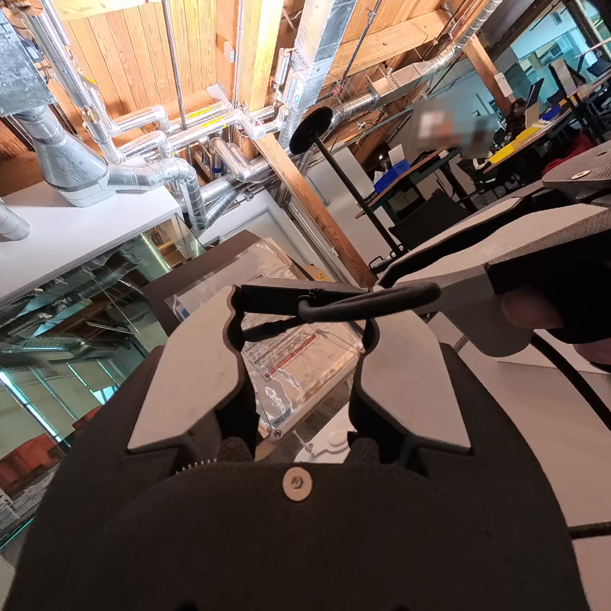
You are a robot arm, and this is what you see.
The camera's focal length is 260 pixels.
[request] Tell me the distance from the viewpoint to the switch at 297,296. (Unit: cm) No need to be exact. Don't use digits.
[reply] Twelve centimetres.
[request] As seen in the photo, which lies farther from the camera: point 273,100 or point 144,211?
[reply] Point 273,100.
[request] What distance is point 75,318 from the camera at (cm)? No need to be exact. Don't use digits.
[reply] Four hundred fifty-five centimetres.
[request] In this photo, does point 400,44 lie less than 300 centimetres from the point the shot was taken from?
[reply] No.
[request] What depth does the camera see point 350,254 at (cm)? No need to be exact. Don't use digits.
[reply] Three hundred nineteen centimetres.
